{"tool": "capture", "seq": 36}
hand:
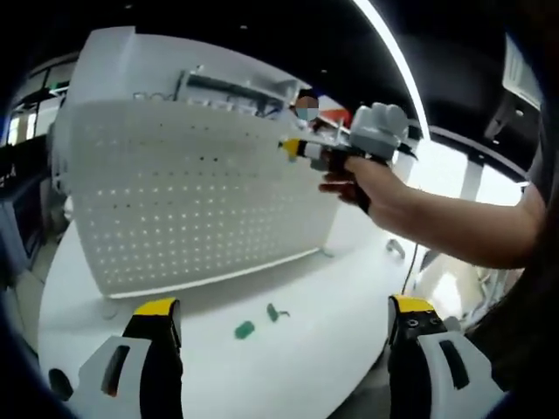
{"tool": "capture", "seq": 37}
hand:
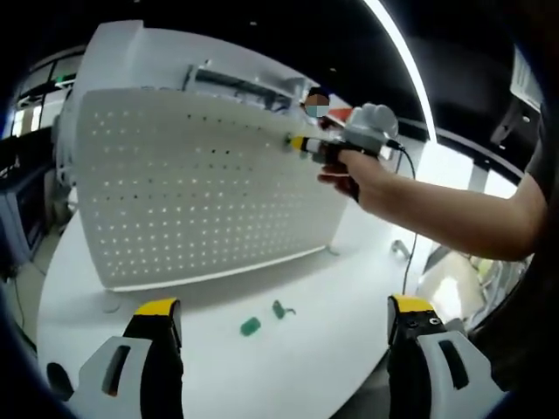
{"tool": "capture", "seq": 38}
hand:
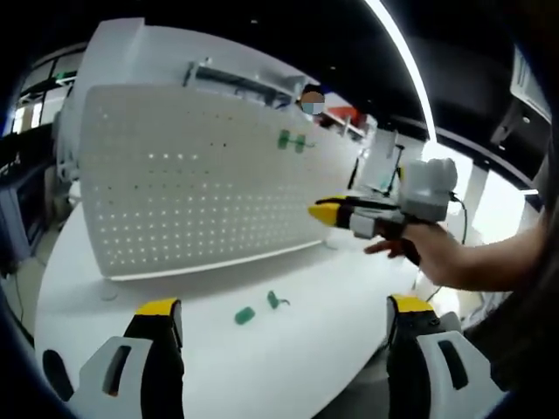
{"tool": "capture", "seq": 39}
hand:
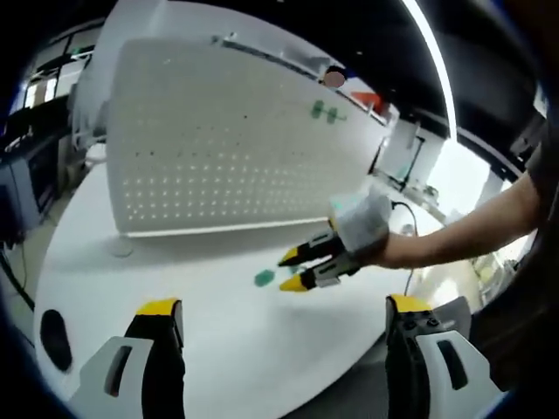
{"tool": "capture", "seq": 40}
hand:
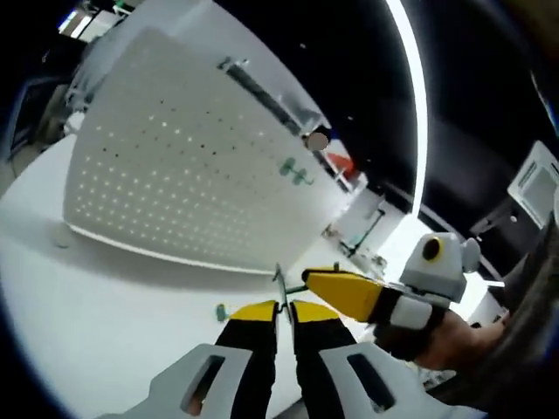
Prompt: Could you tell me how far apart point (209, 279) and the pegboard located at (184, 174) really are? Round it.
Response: 0.25 m

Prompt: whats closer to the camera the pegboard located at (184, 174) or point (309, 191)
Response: the pegboard located at (184, 174)

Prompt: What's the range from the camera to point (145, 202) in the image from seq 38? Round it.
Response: 0.26 m

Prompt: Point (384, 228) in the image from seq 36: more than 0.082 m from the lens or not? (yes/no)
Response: yes

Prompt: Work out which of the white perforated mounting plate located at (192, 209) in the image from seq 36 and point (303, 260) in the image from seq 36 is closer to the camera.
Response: the white perforated mounting plate located at (192, 209) in the image from seq 36

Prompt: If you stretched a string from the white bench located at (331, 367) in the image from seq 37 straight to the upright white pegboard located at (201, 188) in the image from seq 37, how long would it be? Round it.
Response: 0.40 m

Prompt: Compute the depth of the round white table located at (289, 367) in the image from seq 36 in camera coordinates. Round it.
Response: 0.24 m

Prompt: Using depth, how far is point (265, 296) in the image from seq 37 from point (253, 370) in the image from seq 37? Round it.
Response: 0.18 m

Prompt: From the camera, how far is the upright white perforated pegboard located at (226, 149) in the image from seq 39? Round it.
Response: 0.31 m

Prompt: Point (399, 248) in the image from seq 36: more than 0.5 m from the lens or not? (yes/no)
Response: yes

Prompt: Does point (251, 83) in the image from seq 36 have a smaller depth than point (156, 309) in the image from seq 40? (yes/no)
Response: no

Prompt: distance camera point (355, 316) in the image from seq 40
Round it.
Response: 0.09 m

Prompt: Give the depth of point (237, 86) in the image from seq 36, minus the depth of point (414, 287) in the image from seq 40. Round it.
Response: 1.82 m

